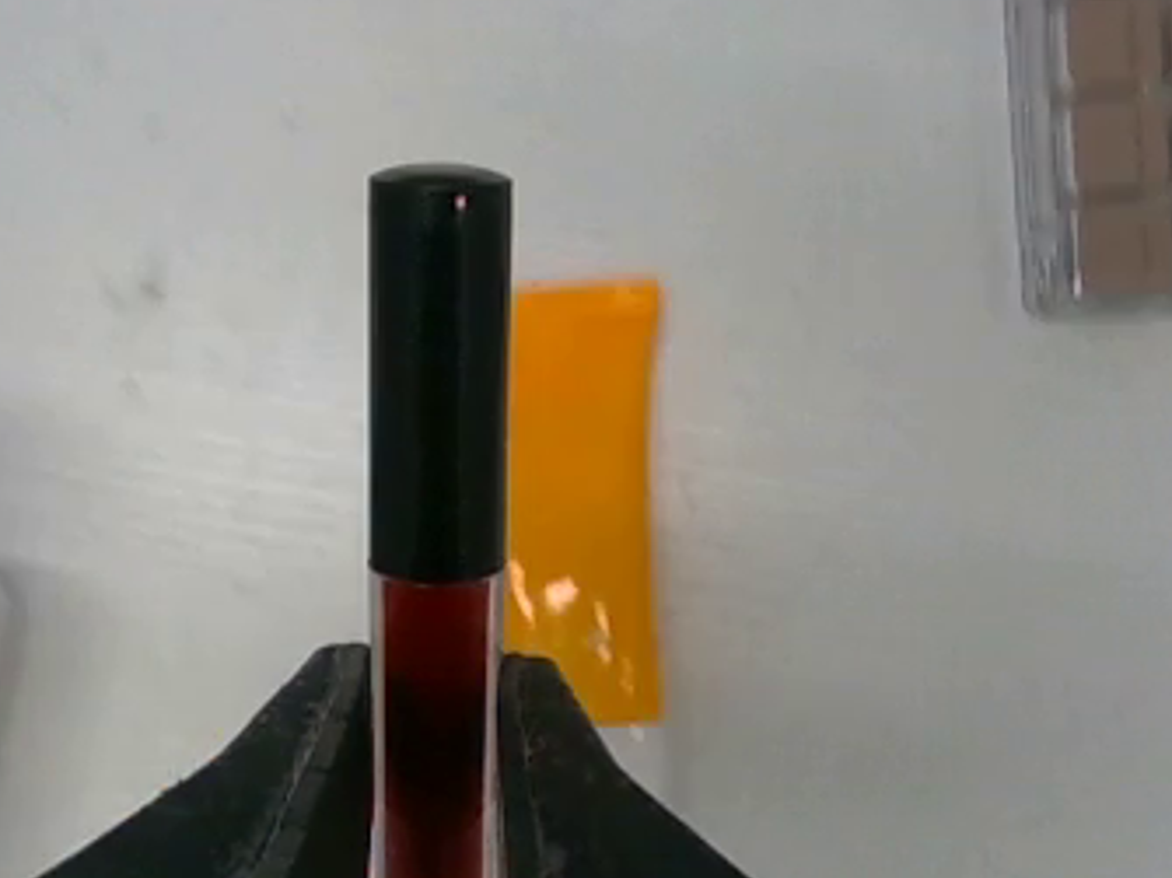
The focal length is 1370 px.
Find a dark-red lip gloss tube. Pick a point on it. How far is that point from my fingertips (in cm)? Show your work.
Where the fingertips would meet: pixel (438, 681), depth ≈ 14.9 cm
Dark-red lip gloss tube: pixel (439, 215), depth ≈ 11.4 cm
Forward = object depth - fingertip depth = 11.4 - 14.9 = -3.5 cm
Right of the fingertips ≈ 0.1 cm
Down from the fingertips ≈ -4.3 cm
Straight-line distance = sqrt(forward^2 + right^2 + down^2) = sqrt((-3.5)^2 + 0.1^2 + (-4.3)^2) = 5.5 cm
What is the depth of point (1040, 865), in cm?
28.7
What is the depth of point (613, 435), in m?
0.29
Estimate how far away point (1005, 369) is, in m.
0.29
